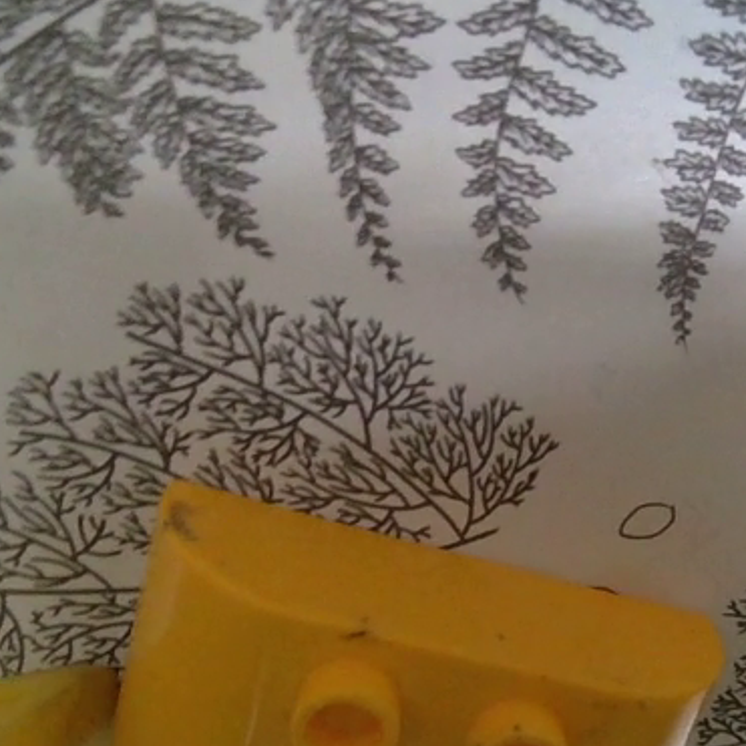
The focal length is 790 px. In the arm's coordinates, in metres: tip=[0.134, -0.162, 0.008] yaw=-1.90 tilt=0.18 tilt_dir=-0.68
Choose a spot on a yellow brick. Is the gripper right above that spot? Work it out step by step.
Yellow brick: pixel (393, 646)
Going straight down, the gripper lands at: (474, 682)
Offset right in the image ≈ -0.008 m
Offset up in the image ≈ 0.018 m
Image right, in the arm's axes = (cos(yaw), sin(yaw)) = (cos(-1.90), sin(-1.90)) = (-0.323, -0.946)
Image up, in the arm's axes = (-sin(yaw), cos(yaw)) = (0.946, -0.323)
Move = offset right * image right + offset up * image up = -0.008 * (-0.323, -0.946) + 0.018 * (0.946, -0.323) = (0.020, 0.002) m
Goal = tip + move = (0.134, -0.162) + (0.020, 0.002) = (0.154, -0.160) m
Distance to move = sqrt(0.020^2 + 0.002^2) = 0.02010 m
Lined up (within 0.02 m)? 0.02010 >= 0.02, so no
